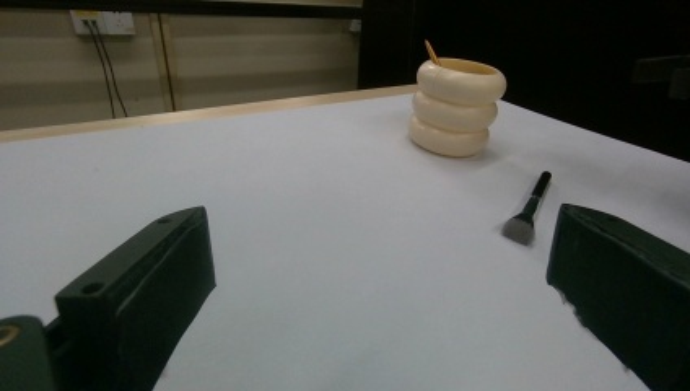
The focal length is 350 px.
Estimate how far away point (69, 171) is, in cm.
31.7
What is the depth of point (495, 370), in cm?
19.3
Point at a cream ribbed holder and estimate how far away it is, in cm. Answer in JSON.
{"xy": [458, 93], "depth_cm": 38.3}
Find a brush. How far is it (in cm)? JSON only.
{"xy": [518, 227], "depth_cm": 29.4}
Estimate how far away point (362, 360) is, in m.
0.191
